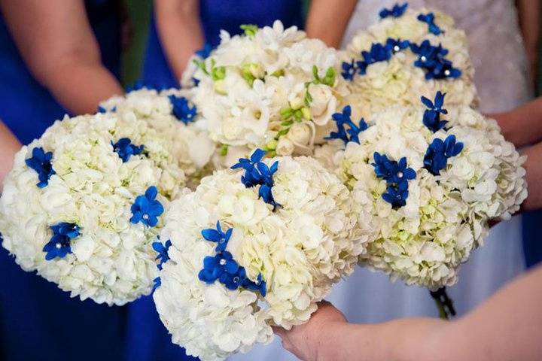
Operator: In the real world, how wide is the round bridal bouquet located at (253, 252)?
Robot: It measures about 225 mm.
Operator: I'm curious how wide the white hydrangea bouquet located at (426, 186) is.
Robot: 206 mm, roughly.
Operator: The round bridal bouquet located at (253, 252) is how far from the camera?
Robot: The round bridal bouquet located at (253, 252) sits about 935 mm away.
